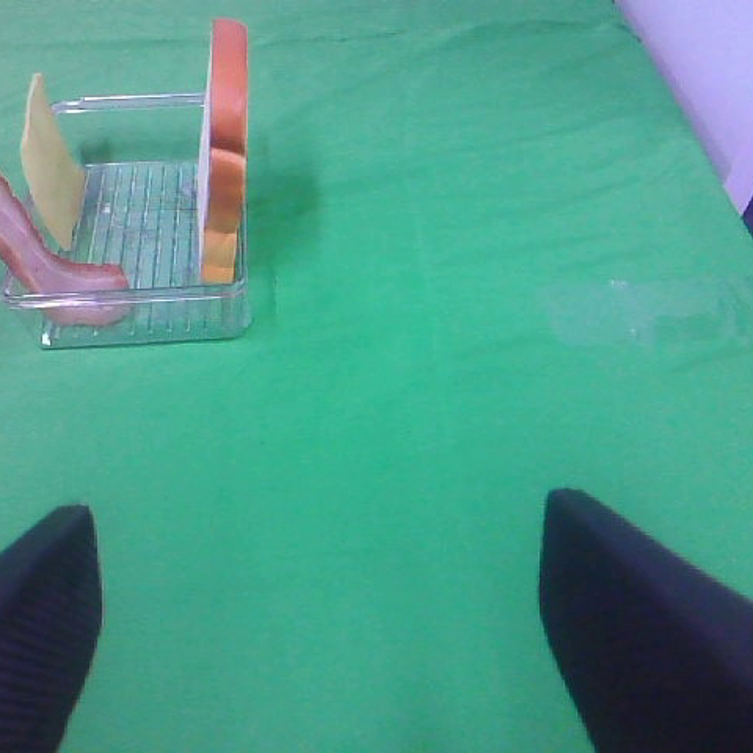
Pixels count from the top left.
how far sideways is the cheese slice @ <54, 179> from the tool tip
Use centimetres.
Left 15.6 centimetres
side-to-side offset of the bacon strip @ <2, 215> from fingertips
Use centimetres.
Left 16.3 centimetres
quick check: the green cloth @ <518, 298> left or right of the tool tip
Right
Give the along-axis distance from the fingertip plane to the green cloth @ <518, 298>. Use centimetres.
36.0 centimetres
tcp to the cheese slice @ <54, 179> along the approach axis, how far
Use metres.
0.412 metres
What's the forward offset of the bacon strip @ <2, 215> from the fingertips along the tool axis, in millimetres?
334 millimetres
